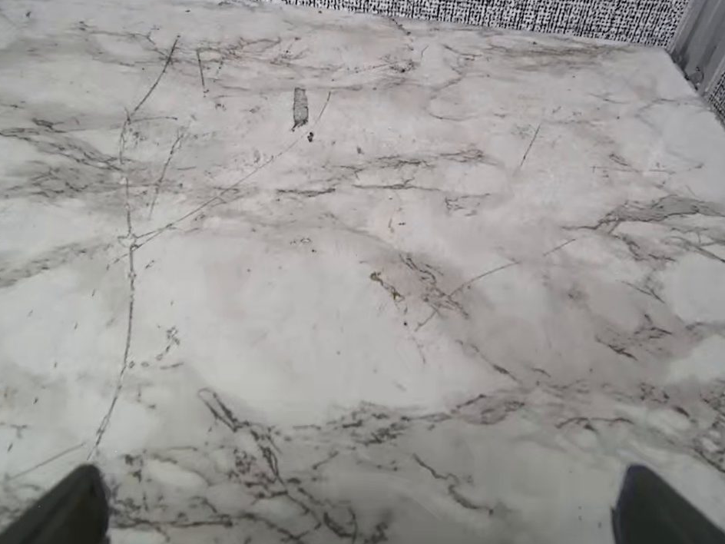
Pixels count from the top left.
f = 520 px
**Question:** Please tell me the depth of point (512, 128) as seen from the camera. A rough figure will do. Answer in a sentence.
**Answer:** From where the picture was taken, point (512, 128) is about 0.32 meters away.

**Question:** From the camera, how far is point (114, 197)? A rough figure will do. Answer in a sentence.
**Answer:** The range from the camera to point (114, 197) is 0.25 meters.

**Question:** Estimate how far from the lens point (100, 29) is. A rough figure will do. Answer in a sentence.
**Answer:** From the lens, point (100, 29) is about 0.36 meters away.

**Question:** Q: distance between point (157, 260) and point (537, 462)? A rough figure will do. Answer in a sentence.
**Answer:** Taking depth into account, point (157, 260) and point (537, 462) are 0.17 meters apart.

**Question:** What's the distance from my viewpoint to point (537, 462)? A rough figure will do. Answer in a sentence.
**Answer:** Point (537, 462) lies at roughly 0.19 meters from the camera.

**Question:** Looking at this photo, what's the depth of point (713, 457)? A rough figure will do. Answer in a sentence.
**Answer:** Along the camera's viewing axis, point (713, 457) is 0.20 meters out.

